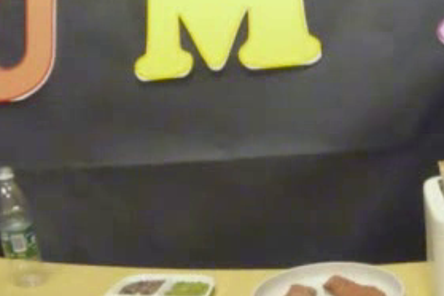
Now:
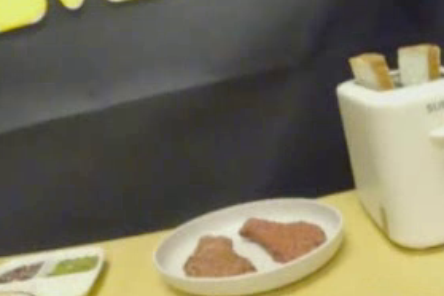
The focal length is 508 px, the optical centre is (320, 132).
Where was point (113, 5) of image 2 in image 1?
[250, 72]
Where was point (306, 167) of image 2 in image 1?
[395, 236]
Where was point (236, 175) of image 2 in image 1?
[336, 233]
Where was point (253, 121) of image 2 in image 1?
[359, 187]
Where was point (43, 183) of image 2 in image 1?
[172, 212]
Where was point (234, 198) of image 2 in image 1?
[328, 254]
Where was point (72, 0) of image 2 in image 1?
[215, 63]
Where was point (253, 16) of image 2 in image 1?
[372, 97]
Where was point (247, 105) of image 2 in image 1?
[356, 173]
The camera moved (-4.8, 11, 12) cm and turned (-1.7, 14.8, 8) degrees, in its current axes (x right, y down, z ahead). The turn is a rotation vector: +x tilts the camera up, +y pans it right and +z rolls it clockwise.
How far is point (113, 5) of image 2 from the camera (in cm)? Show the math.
Match in image 1: (250, 72)
Lens distortion: too large to triangulate
Depth ≈ 72.2 cm
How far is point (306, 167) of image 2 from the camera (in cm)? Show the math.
Match in image 1: (395, 236)
Lens distortion: too large to triangulate
Depth ≈ 79.6 cm
